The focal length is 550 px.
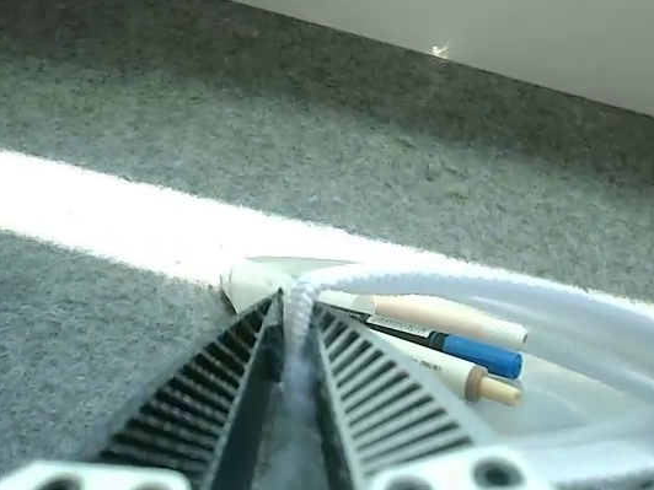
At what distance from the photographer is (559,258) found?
42.1 cm

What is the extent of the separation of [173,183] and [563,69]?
0.33 meters

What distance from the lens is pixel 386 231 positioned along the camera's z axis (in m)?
0.39

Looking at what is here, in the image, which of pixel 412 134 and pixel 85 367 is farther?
pixel 412 134

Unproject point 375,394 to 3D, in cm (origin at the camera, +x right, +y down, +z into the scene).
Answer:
(0.8, 2.5, 9.5)

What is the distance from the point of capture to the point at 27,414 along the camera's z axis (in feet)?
0.84

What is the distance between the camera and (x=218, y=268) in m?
0.33

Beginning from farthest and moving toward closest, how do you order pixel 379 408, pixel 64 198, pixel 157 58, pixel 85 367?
1. pixel 157 58
2. pixel 64 198
3. pixel 85 367
4. pixel 379 408

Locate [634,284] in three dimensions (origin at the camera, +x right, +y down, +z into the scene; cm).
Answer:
(23.1, 2.9, 42.7)

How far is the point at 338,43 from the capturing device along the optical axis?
1.639 ft

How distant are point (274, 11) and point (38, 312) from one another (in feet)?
0.98

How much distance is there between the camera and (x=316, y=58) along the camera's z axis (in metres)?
0.48

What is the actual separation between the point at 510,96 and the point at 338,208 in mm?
246

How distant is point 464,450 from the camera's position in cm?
8.2

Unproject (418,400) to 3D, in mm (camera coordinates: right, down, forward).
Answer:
(15, 25, 92)

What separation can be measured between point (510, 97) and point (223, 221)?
322 mm

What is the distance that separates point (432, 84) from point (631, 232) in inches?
8.21

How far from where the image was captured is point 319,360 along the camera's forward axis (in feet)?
0.37

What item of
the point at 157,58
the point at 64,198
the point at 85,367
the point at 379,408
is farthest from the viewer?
the point at 157,58

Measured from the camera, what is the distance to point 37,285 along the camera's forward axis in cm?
29.1

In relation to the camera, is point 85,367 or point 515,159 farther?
point 515,159

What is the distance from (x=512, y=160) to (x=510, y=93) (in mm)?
91

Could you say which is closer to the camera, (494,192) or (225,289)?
(225,289)
